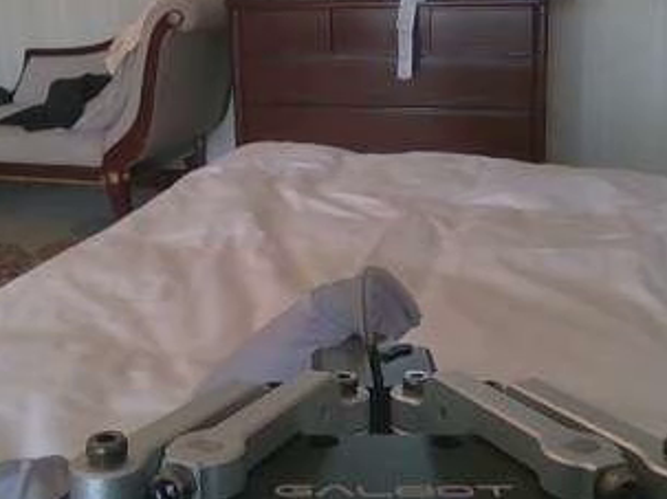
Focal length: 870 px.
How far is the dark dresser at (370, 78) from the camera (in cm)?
321.3
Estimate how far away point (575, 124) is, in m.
3.471
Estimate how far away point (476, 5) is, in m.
2.990
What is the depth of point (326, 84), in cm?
320.3
